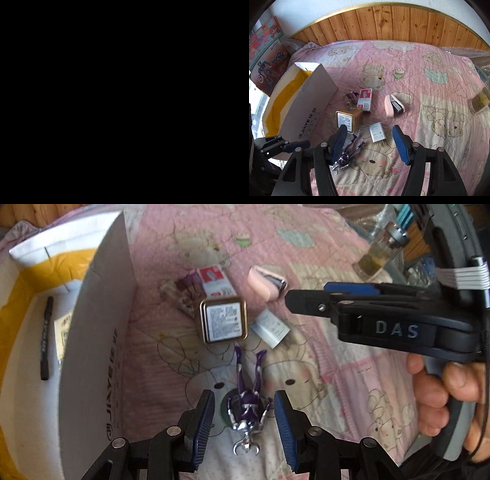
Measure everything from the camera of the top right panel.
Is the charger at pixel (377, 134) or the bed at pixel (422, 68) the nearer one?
The charger.
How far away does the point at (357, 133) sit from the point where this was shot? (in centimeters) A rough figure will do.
Roughly 20 cm.
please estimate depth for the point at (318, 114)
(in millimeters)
Roughly 242 mm.
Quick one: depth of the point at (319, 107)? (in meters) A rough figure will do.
Roughly 0.24 m.
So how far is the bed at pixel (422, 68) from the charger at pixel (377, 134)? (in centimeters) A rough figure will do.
Roughly 25 cm.
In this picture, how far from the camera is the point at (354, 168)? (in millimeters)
Roughly 165 mm.
